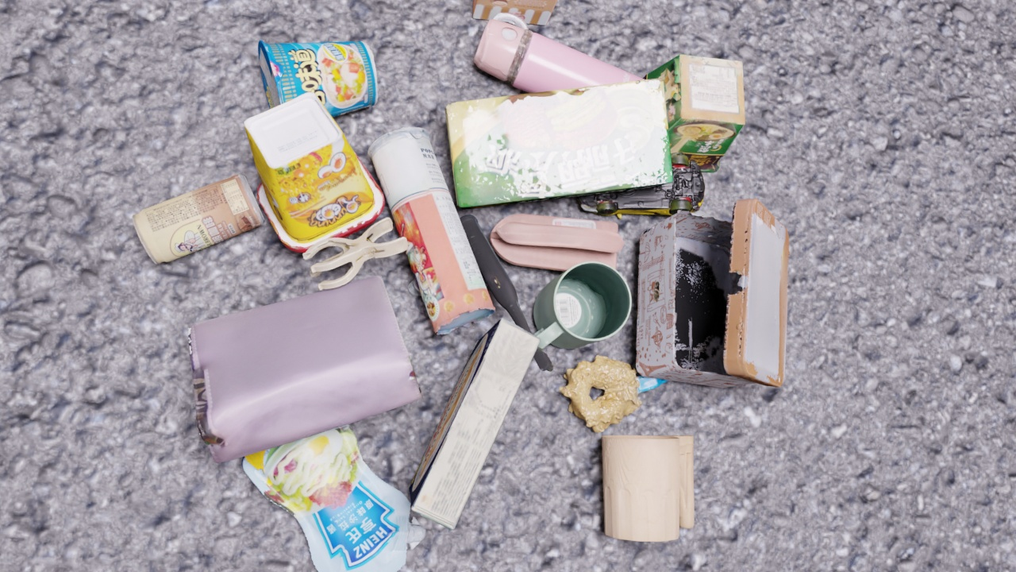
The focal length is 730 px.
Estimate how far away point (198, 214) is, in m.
0.724
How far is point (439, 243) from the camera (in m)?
0.743
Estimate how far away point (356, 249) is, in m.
0.716
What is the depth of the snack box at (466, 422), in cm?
70.8
